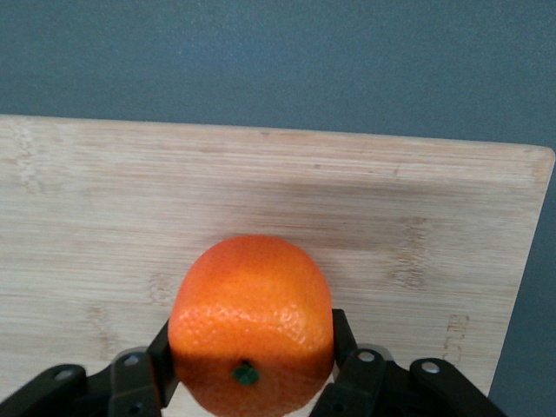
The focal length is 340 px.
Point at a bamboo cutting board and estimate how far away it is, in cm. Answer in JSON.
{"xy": [415, 226], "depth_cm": 15.7}
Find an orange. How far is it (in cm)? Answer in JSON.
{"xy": [252, 340], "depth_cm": 11.4}
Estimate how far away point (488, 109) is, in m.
0.15
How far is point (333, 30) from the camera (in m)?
0.15
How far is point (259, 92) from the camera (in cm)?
15.6
